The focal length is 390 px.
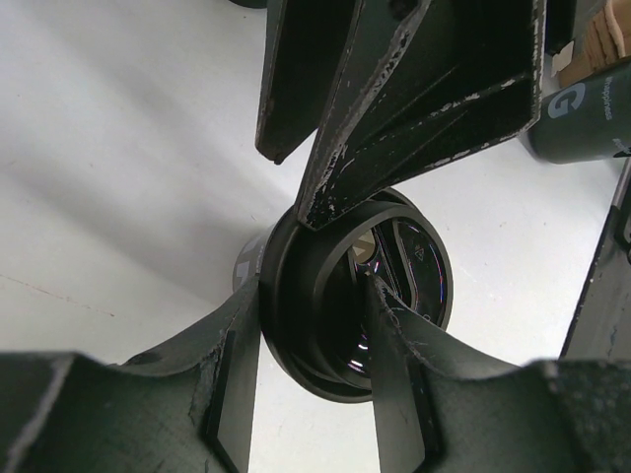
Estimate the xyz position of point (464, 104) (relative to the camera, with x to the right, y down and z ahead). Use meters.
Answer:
(0.046, -0.043, 0.121)

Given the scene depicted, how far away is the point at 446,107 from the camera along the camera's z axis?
0.121 meters

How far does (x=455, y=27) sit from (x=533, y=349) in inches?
13.07

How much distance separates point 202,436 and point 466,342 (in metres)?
0.292

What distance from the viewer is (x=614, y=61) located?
331 mm

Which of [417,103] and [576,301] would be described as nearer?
[417,103]

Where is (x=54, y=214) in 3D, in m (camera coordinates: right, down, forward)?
(-0.137, -0.013, 0.198)

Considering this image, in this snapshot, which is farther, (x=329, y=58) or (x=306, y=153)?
(x=306, y=153)

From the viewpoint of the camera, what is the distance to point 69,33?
8.01 inches

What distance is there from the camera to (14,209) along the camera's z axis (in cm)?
19.0

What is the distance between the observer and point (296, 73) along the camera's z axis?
0.462 feet

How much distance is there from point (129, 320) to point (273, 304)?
0.115m

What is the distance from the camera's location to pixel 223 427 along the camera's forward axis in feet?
0.242

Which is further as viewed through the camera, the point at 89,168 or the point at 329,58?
the point at 89,168

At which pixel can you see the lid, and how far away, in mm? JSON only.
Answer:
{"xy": [295, 319], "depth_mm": 140}

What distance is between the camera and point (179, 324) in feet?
0.725

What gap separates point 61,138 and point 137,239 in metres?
0.065

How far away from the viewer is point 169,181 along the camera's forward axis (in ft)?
0.734
